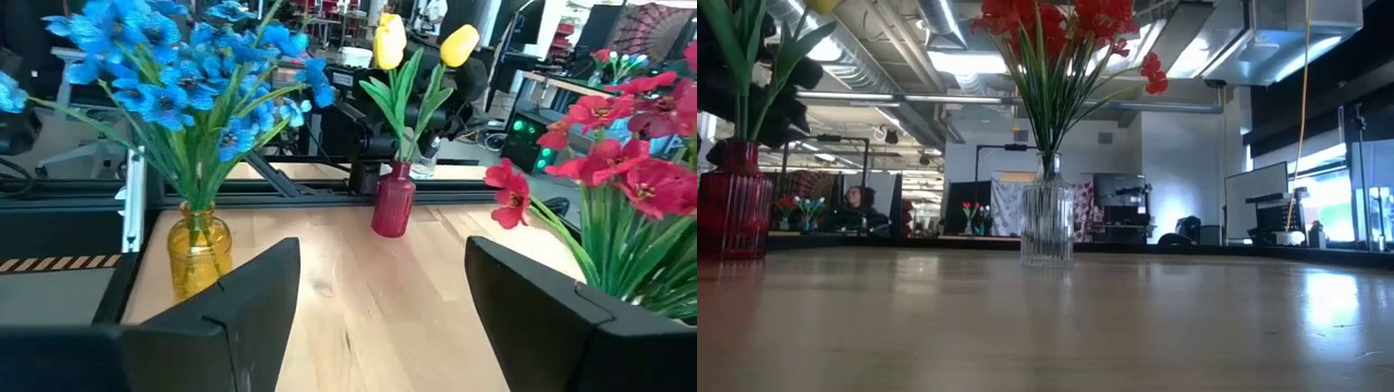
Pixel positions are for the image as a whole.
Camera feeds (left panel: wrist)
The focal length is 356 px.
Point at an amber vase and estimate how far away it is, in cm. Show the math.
Pixel: (201, 252)
Edge pixels: (168, 254), (232, 245)
Size in pixels = √((232 − 168)² + (254 − 245)²) = 65 px
True size ≈ 6.4 cm
Depth = focal length × true size / size in pixels = 356 × 6.4 / 65 = 35.1 cm
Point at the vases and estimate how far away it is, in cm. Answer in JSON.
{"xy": [392, 205], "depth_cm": 56.2}
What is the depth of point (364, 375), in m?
0.357
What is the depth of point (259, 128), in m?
0.312
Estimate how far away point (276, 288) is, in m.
0.080
